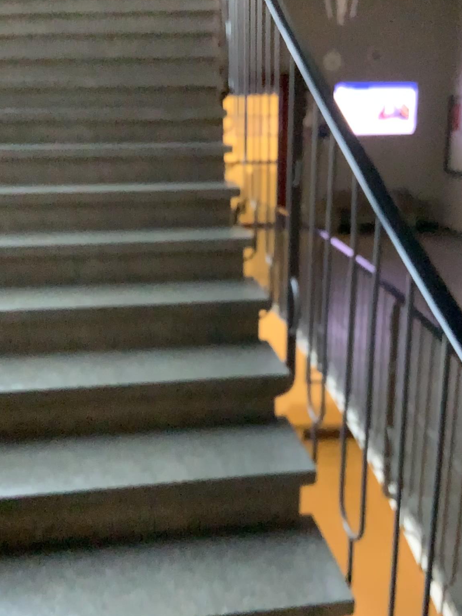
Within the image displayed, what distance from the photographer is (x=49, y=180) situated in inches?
112

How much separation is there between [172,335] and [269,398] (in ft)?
1.37

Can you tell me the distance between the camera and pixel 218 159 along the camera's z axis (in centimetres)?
306

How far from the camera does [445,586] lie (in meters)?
1.58

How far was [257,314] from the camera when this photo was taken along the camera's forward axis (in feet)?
7.35

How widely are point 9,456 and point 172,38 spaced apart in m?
2.92

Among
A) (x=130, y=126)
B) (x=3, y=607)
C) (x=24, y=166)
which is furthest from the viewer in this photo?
(x=130, y=126)

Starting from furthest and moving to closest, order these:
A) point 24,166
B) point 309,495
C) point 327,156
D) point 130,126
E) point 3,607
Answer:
point 130,126
point 24,166
point 309,495
point 327,156
point 3,607

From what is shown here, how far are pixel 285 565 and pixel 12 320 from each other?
3.87 ft

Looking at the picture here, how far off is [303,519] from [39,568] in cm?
69

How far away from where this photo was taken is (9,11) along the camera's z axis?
162 inches

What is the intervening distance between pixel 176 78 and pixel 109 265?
1597mm

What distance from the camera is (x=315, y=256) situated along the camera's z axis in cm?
176

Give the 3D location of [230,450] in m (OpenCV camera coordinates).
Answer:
(0.00, 0.40, 1.85)

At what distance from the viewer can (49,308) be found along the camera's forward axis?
2194mm

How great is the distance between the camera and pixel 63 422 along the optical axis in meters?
1.92

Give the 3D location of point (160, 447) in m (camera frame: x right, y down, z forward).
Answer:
(-0.20, 0.40, 1.87)

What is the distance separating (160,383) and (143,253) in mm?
671

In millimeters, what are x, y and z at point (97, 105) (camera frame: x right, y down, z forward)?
(-682, -1034, 3345)

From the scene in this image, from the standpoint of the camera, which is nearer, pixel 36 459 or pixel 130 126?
pixel 36 459

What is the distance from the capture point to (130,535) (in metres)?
1.73

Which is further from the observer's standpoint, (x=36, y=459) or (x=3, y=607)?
(x=36, y=459)

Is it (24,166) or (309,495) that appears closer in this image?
(309,495)
